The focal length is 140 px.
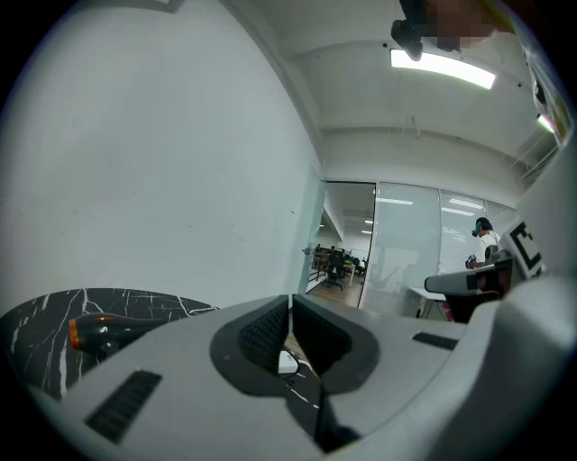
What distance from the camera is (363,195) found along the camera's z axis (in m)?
2.205

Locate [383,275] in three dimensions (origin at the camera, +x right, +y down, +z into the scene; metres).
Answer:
(1.365, 0.647, 1.648)

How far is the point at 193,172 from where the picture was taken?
526 mm

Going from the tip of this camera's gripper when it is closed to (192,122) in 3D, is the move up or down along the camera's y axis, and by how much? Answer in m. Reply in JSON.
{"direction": "up", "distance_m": 0.557}

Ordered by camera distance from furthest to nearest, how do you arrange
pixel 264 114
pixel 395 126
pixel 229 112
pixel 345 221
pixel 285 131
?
pixel 345 221 → pixel 395 126 → pixel 285 131 → pixel 264 114 → pixel 229 112

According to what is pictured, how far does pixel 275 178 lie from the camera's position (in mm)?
1098

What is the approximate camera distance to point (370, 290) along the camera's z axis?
5.535 feet

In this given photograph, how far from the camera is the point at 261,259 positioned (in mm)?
1102

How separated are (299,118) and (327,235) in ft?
8.182

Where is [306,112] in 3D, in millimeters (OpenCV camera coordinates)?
(236, -1525, 1406)

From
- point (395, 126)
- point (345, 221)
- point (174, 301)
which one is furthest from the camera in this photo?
point (345, 221)

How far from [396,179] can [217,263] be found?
2.511 m

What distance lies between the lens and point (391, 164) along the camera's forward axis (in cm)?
174.5

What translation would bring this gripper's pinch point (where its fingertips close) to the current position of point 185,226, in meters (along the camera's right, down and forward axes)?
(-0.476, -0.073, 0.426)

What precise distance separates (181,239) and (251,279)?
0.640 meters

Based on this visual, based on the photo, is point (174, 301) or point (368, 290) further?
point (368, 290)

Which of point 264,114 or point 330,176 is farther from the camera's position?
point 330,176

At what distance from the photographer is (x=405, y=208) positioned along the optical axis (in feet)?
5.416

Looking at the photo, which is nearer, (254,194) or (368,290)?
(254,194)

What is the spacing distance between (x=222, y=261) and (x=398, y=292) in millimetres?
2175

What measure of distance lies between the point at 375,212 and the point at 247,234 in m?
1.908

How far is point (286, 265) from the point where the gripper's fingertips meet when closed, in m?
1.418

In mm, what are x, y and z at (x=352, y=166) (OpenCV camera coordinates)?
(1089, -1081, 2016)

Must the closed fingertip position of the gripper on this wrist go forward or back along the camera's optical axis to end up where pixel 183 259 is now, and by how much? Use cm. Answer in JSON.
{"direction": "forward", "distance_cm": 43.2}

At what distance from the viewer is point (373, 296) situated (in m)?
1.648

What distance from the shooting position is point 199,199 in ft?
1.910

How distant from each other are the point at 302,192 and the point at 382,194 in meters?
1.336
